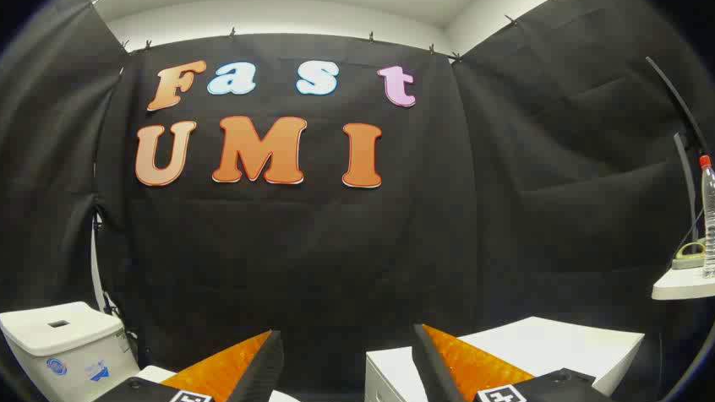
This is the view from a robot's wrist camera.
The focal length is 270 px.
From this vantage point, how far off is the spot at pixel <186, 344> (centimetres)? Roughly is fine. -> 101 centimetres.
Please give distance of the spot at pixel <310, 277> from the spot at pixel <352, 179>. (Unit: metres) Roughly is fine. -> 0.52 metres.
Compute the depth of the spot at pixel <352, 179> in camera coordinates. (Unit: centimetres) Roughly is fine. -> 120 centimetres.
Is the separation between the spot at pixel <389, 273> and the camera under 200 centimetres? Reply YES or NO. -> YES.
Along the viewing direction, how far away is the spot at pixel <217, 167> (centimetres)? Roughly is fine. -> 111 centimetres.
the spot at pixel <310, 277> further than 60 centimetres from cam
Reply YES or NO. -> YES.
